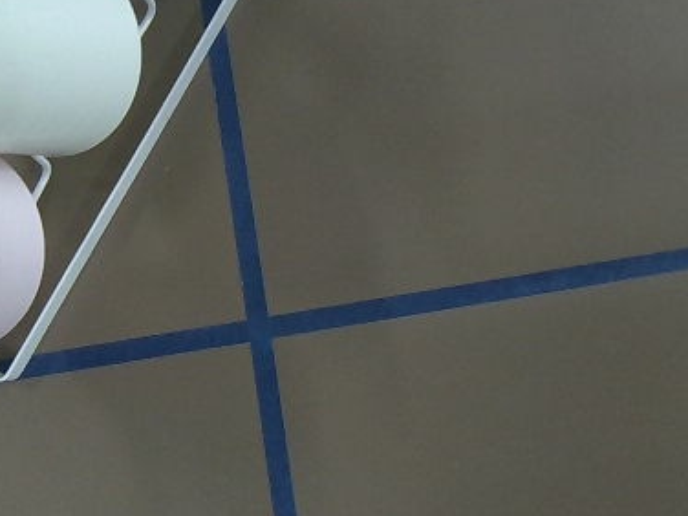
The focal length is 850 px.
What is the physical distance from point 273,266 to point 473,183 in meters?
0.098

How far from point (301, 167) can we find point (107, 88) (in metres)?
0.118

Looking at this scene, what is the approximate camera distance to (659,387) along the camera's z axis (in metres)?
0.378

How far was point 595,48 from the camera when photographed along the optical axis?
1.291 feet

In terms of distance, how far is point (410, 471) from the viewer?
1.227 feet

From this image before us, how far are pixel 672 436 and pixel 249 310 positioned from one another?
194mm

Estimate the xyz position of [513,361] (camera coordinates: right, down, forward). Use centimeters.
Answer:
(7.5, 4.6, 37.9)

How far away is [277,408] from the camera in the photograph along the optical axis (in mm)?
377

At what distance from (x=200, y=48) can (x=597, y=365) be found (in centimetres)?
23.0

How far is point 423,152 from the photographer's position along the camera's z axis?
0.389m

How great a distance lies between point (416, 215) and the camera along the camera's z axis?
0.386 meters

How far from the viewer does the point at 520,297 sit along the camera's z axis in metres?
0.382

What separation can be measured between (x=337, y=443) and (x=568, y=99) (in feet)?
0.617

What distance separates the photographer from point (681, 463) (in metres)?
0.374

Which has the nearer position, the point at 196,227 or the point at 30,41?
the point at 30,41

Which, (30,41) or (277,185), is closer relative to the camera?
(30,41)

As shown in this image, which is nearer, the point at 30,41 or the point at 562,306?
the point at 30,41

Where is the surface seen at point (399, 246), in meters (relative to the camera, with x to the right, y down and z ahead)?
(0.025, -0.005, 0.384)

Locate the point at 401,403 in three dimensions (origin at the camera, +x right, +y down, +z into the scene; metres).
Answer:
(0.025, 0.064, 0.377)

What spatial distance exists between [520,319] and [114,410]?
0.606 feet

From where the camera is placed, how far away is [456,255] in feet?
1.259
